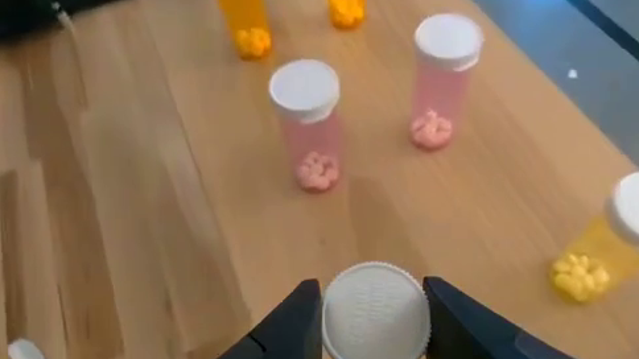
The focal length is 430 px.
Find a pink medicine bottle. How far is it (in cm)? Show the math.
Position in the image: (305, 82)
Edge pixels: (282, 127), (338, 124)
Apparent span = √((338 − 282)² + (127 − 124)²) = 56 px
Physical span ≈ 2.3 cm
Depth = focal length × physical span / apparent span = 430 × 2.3 / 56 = 17.7 cm
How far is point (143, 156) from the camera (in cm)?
41.5
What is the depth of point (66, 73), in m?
0.479
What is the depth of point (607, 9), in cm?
169.1
